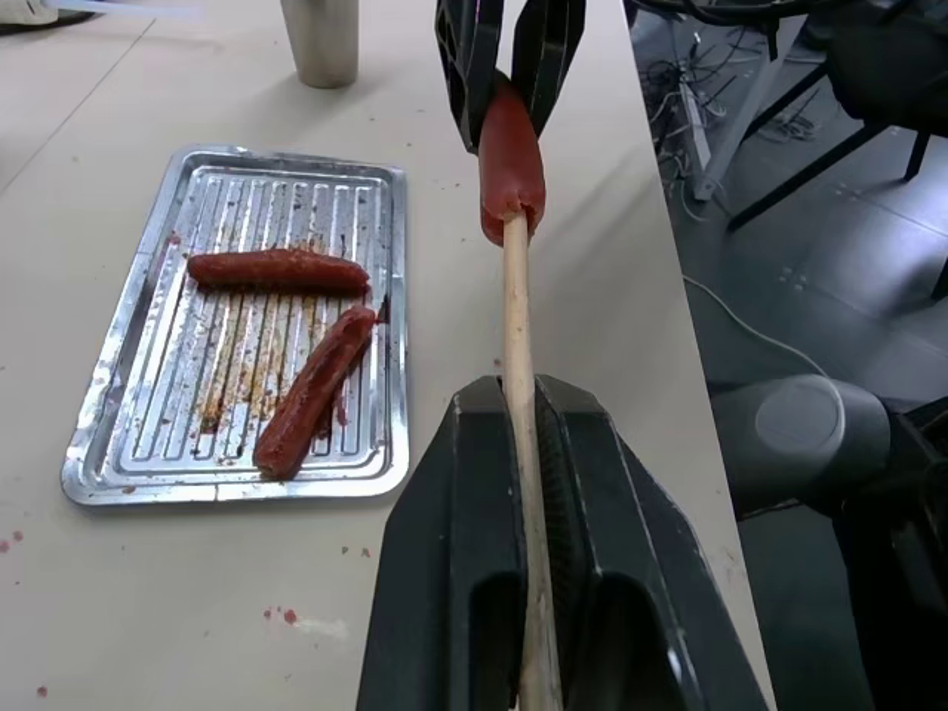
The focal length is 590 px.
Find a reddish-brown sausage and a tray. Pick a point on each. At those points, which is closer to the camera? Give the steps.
Reddish-brown sausage: at (282, 448), depth ≈ 23.4 cm
Tray: at (196, 366), depth ≈ 26.6 cm
Compare the depths: 23.4 < 26.6
Closer: reddish-brown sausage
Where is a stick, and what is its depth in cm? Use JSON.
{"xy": [544, 688], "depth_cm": 6.5}
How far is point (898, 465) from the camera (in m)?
0.367
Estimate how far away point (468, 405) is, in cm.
7.9
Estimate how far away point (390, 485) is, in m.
0.233
